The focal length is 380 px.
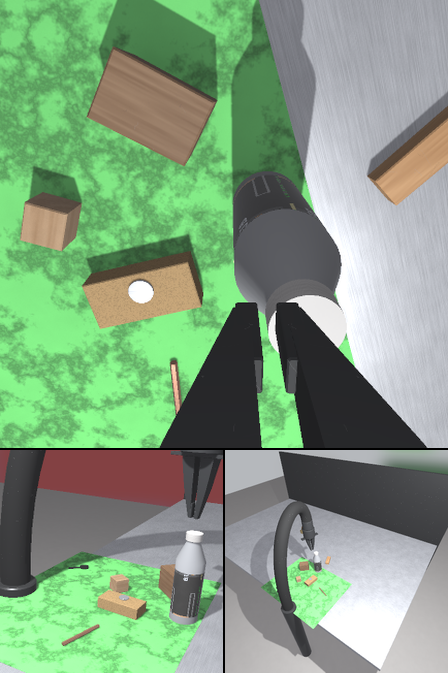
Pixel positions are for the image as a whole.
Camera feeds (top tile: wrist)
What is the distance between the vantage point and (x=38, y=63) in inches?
10.90

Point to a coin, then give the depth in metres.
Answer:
(141, 291), 0.305 metres

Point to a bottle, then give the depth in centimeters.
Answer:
(285, 254), 16.9 centimeters

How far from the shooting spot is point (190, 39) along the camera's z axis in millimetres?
270

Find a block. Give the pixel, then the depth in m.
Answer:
(151,106), 0.231 m

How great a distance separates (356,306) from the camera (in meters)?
0.337

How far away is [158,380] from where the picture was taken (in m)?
0.365

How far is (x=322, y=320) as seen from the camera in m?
0.143

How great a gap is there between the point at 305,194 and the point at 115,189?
15.0cm

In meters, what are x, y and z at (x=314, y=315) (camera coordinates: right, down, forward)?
(0.034, 0.034, 0.143)

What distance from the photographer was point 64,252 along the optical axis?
0.324 metres

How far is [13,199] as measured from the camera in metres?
0.309

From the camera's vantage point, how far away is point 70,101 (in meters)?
0.285

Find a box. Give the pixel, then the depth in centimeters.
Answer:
[165,280], 30.4 centimeters

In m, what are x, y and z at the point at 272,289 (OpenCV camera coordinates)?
(0.021, 0.028, 0.161)

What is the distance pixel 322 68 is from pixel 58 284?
273 millimetres
